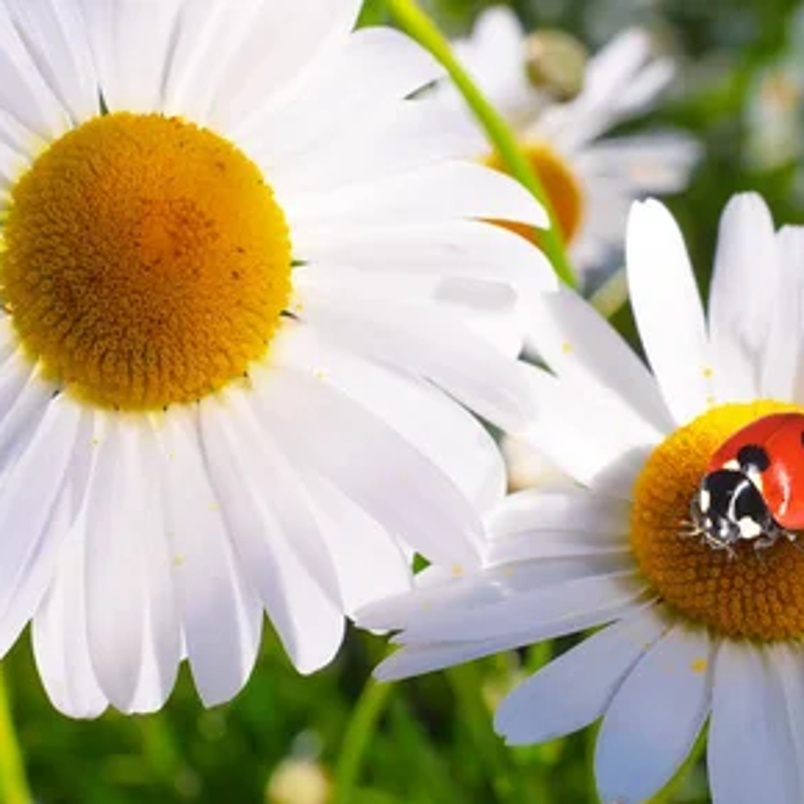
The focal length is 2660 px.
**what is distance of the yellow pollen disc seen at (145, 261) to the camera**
4.9 inches

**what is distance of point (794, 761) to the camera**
4.7 inches

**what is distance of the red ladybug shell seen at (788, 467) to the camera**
4.7 inches

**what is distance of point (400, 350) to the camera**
4.9 inches

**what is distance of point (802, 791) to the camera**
4.7 inches

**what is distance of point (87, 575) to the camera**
4.8 inches

